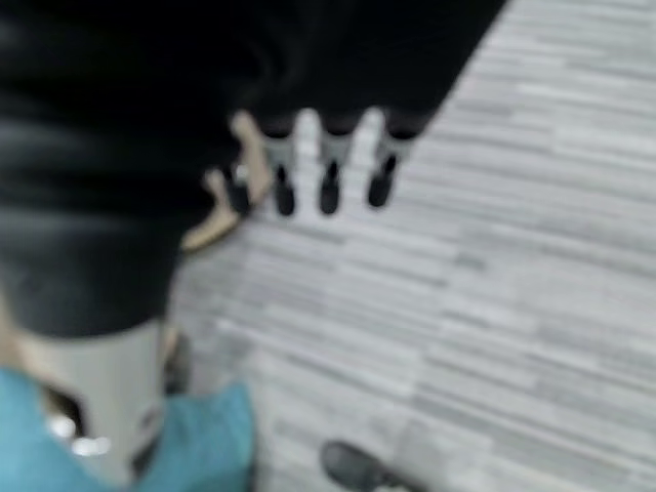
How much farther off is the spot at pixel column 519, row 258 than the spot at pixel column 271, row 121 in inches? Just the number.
19.0
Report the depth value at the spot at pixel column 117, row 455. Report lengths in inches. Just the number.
3.6
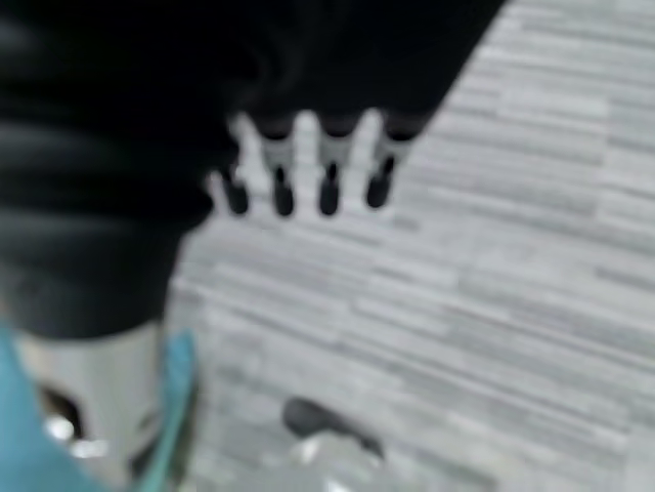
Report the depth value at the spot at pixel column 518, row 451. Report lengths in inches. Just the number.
18.3
